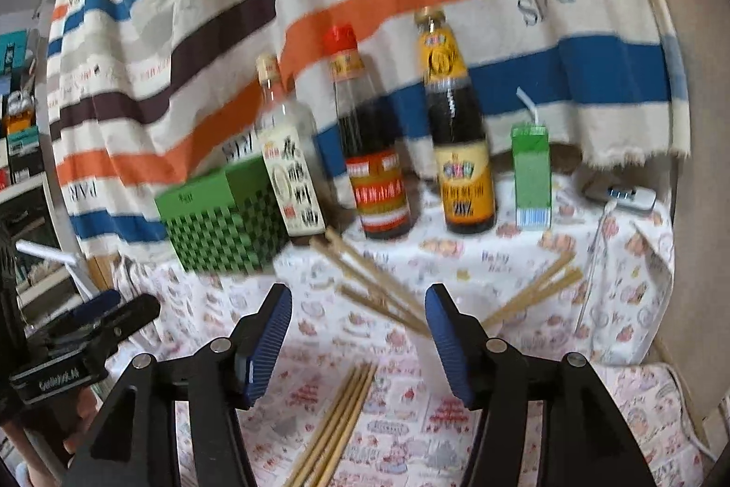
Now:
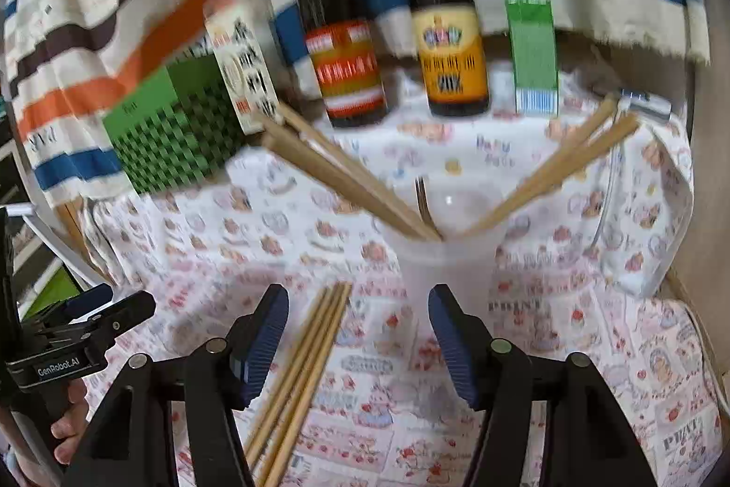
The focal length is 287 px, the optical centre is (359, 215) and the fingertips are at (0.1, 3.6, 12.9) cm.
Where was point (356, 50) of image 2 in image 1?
[388, 177]
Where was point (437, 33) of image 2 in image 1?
[454, 167]
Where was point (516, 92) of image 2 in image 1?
[516, 210]
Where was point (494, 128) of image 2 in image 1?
[496, 244]
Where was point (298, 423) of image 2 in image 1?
[330, 470]
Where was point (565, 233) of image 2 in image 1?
[557, 319]
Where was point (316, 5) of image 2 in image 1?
[354, 133]
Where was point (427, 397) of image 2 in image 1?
[434, 451]
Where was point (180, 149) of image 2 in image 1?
[233, 243]
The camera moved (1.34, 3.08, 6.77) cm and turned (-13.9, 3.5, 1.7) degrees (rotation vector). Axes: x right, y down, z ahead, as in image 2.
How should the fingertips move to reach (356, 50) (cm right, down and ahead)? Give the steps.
In image 1: (388, 177)
Lens distortion: too large to triangulate
Depth ≈ 22.7 cm
Right of the camera ≈ -0.3 cm
Down from the camera ≈ -14.8 cm
From the fingertips = (right, down, depth) - fingertips = (-0.3, -14.8, 22.7) - (0.1, 3.6, 12.9) = (-0.4, -18.4, 9.8) cm
Between the fingers? no
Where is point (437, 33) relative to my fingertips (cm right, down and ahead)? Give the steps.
In image 1: (454, 167)
Lens distortion: too large to triangulate
Depth ≈ 19.0 cm
Right of the camera ≈ 6.3 cm
Down from the camera ≈ -14.5 cm
From the fingertips = (right, down, depth) - fingertips = (6.3, -14.5, 19.0) - (0.1, 3.6, 12.9) = (6.2, -18.1, 6.1) cm
Between the fingers? no
